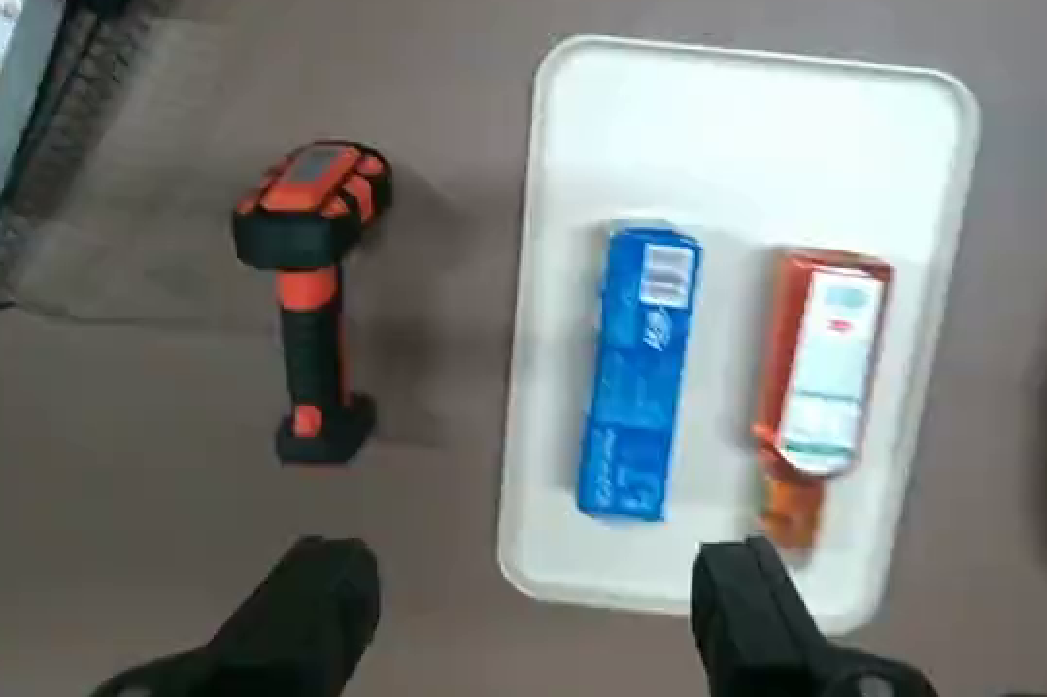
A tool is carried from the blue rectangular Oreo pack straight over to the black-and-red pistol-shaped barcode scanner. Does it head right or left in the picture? left
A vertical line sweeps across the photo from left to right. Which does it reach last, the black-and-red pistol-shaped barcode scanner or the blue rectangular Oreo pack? the blue rectangular Oreo pack
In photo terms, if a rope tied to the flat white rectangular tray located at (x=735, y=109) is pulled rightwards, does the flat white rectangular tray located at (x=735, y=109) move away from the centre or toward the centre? away from the centre
